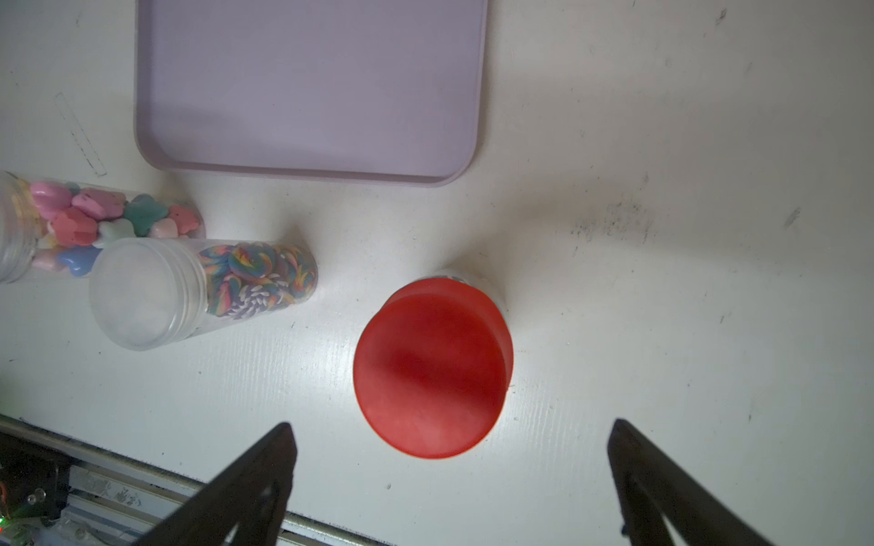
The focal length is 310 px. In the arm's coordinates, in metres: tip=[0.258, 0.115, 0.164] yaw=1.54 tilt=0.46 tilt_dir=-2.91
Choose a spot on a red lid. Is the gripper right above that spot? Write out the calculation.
Red lid: pixel (433, 369)
Where the gripper would land: (455, 400)
Gap right in the image ~ -0.009 m
Gap up in the image ~ 0.011 m
Image right, in the arm's axes = (cos(yaw), sin(yaw)) = (cos(1.54), sin(1.54)) = (0.031, 1.000)
Image up, in the arm's axes = (-sin(yaw), cos(yaw)) = (-1.000, 0.031)
Move = gap right * image right + gap up * image up = -0.009 * (0.031, 1.000) + 0.011 * (-1.000, 0.031) = (-0.011, -0.009) m
New position = tip + move = (0.258, 0.115) + (-0.011, -0.009) = (0.247, 0.106) m
Length of the move = sqrt((-0.011)**2 + (-0.009)**2) = 0.014 m
Lined up (within 0.02 m)? 0.014 < 0.02, so yes
